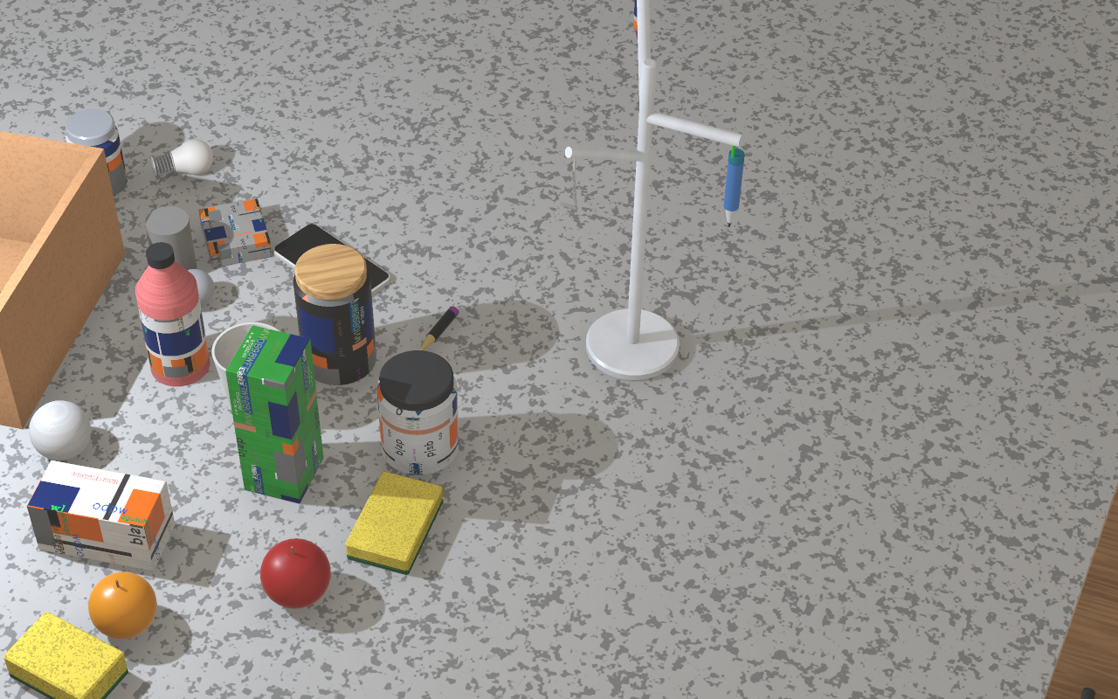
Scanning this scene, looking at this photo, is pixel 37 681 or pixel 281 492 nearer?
pixel 37 681

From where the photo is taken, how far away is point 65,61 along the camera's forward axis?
2.653m

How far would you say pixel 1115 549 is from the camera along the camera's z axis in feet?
4.466

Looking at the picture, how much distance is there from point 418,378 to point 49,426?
1.344 feet

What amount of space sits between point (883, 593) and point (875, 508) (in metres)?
0.117

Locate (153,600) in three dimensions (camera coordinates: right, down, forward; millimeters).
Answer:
(-414, 257, 1962)

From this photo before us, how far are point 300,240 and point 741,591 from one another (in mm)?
740

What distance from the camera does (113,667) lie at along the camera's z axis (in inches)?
75.51

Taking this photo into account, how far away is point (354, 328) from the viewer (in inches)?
85.44

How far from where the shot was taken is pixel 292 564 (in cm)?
196.7

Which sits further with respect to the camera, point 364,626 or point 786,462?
point 786,462

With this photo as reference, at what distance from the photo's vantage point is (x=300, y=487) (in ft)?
6.881

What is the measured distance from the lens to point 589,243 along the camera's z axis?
94.86 inches

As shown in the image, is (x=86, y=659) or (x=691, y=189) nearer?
(x=86, y=659)

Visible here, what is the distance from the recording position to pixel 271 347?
2.007 m

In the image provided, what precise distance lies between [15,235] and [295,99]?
0.432 metres

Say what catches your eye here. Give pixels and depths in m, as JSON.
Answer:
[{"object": "bulb", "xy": [185, 158], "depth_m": 2.459}, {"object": "jar", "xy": [417, 412], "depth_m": 2.064}]

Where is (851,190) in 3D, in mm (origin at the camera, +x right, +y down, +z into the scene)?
(378, -205, 2486)
